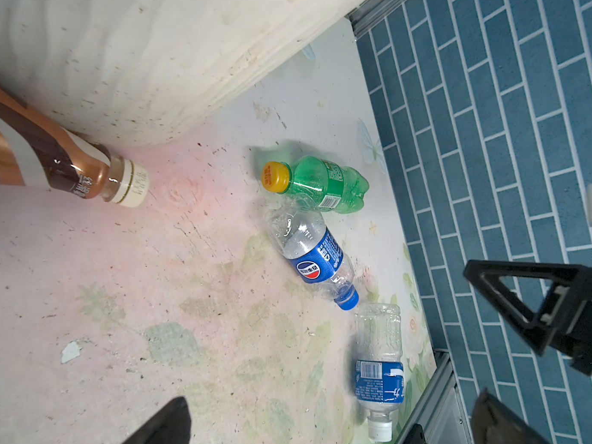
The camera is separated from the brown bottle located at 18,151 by 18 cm.
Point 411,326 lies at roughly 54 cm from the camera.
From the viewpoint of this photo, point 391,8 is 61 cm away.
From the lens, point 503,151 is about 51 cm away.
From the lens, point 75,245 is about 23 cm away.
